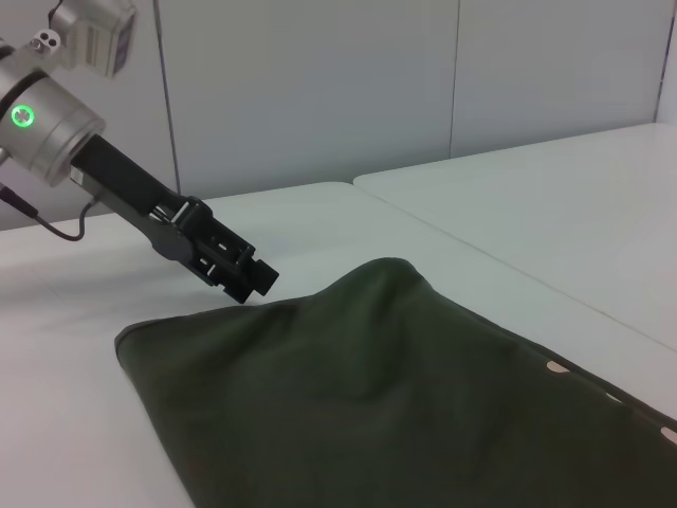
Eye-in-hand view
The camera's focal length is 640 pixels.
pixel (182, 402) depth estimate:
38 centimetres
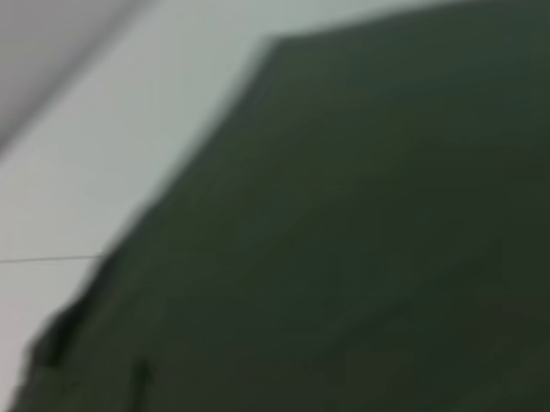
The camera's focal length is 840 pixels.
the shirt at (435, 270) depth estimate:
47 centimetres
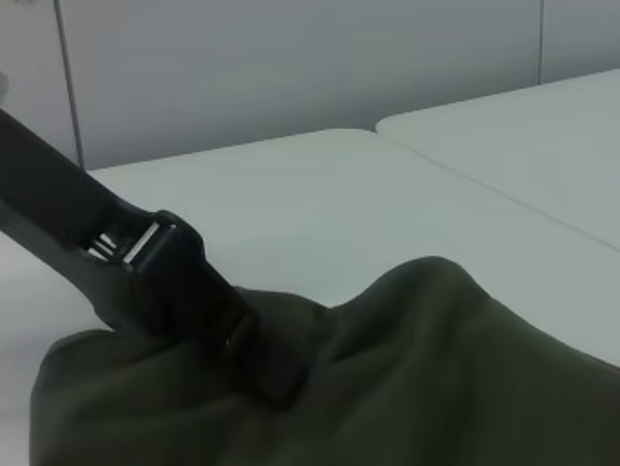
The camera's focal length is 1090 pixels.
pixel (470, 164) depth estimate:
74 centimetres
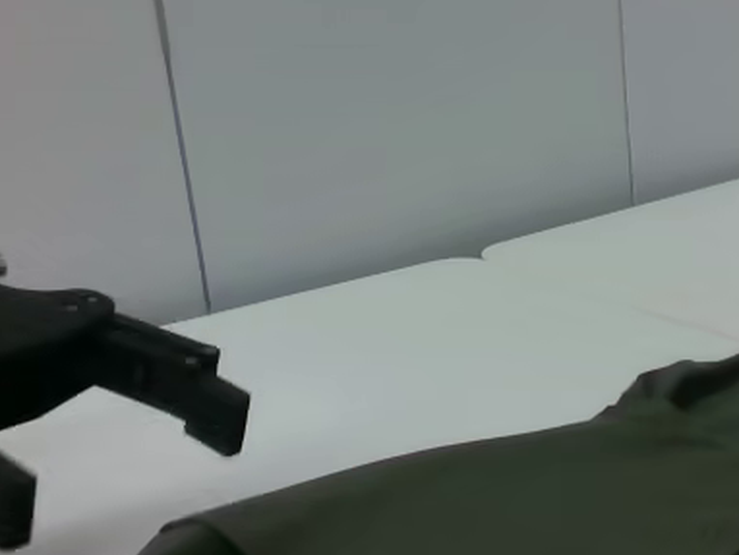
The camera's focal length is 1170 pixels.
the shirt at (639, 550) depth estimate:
44 centimetres
